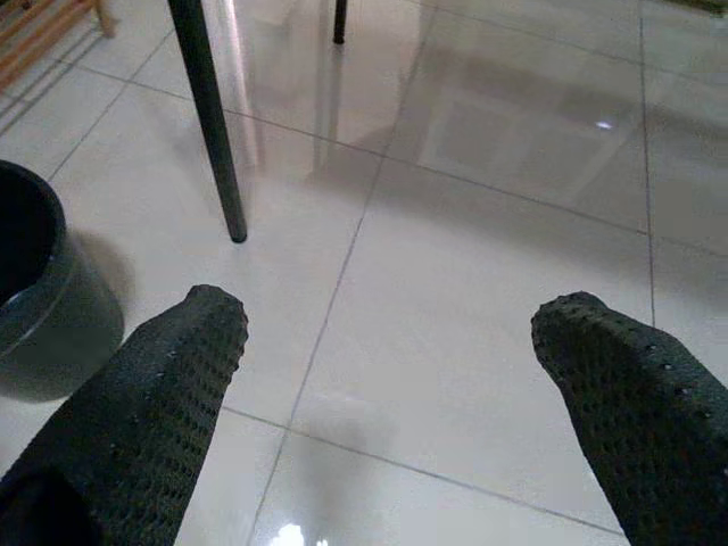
- pixel column 432, row 470 z distance from camera: 65.3 cm
- line length pixel column 173, row 159 to pixel column 399, row 338: 54.4 cm
- point-to-point distance pixel column 104, row 453–pixel column 385, row 315: 70.7 cm
- far object pixel column 173, row 159 vs pixel column 104, row 453: pixel column 173, row 159
- pixel column 370, row 213 depth estimate: 85.1 cm
- measured depth of pixel column 385, row 315: 75.8 cm
- proximity winner pixel column 399, row 338 vs pixel column 391, row 490: pixel column 391, row 490
